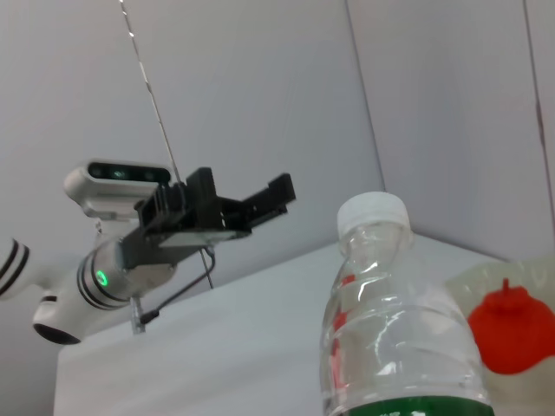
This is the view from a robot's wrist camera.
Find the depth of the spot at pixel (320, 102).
The camera is separated from the spot at pixel (320, 102) by 910 millimetres.

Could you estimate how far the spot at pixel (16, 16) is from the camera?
The spot at pixel (16, 16) lies at roughly 729 millimetres from the camera.

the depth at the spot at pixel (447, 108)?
From the viewpoint of this photo, the spot at pixel (447, 108) is 733 millimetres away.

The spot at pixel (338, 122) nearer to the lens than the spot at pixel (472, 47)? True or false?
False.

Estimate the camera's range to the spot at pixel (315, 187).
Measured from the camera, the spot at pixel (315, 187) is 934 millimetres away.

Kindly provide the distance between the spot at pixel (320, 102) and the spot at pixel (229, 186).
The distance of the spot at pixel (320, 102) from the spot at pixel (229, 186) is about 216 millimetres.

